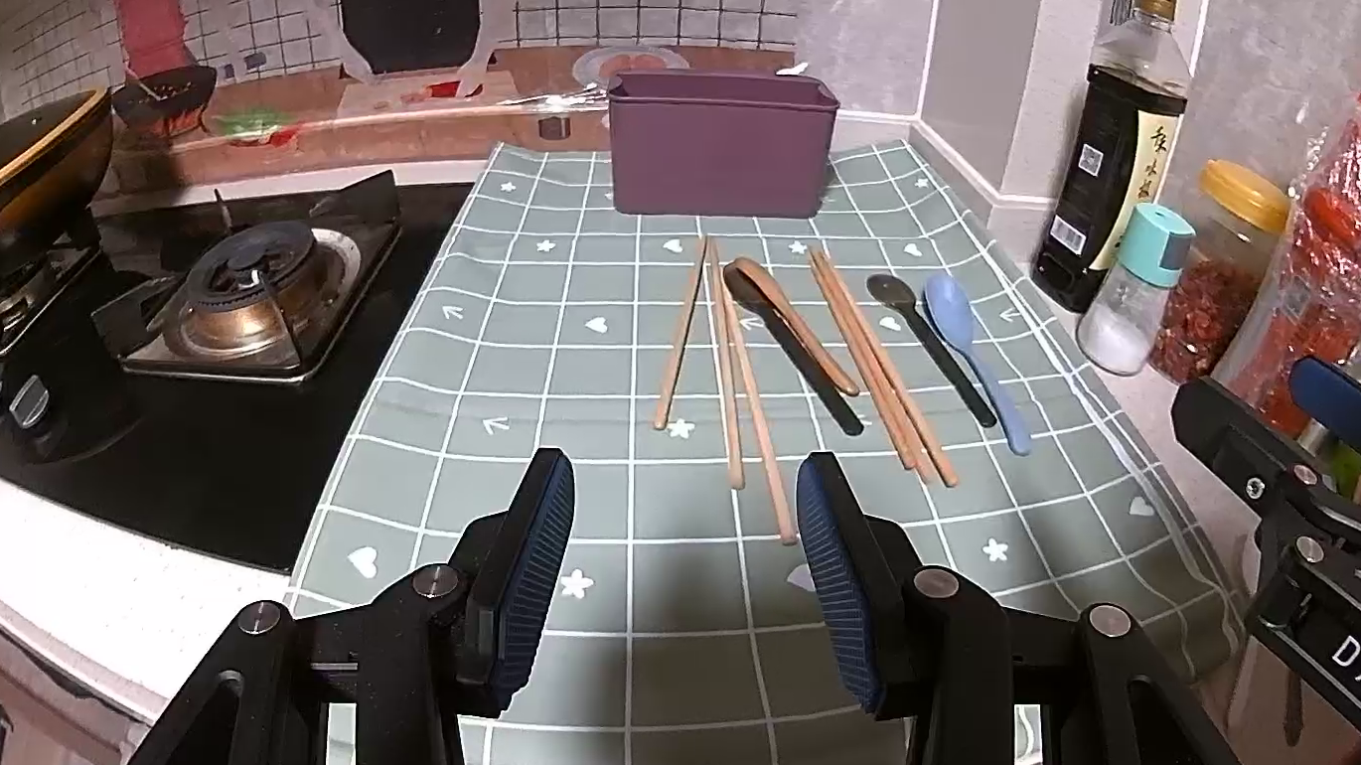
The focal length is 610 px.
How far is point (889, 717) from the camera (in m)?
0.063
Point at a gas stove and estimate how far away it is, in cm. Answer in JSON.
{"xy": [174, 379], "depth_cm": 31.4}
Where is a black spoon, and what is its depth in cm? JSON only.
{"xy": [886, 289], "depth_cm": 43.8}
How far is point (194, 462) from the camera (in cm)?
26.4
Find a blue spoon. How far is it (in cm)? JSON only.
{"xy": [947, 307], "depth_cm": 39.8}
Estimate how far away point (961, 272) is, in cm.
45.8
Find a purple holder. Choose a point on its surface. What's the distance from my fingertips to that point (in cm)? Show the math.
Where the fingertips would meet: at (681, 462), depth: about 13.1 cm
Purple holder: at (698, 141), depth: about 48.3 cm
Ahead = object depth - fingertip depth = 48.3 - 13.1 = 35.2 cm
Right of the fingertips: about 1.4 cm
Down from the fingertips: about -16.6 cm
Straight-line distance = sqrt(ahead^2 + right^2 + down^2) = sqrt(35.2^2 + 1.4^2 + (-16.6)^2) = 38.9 cm
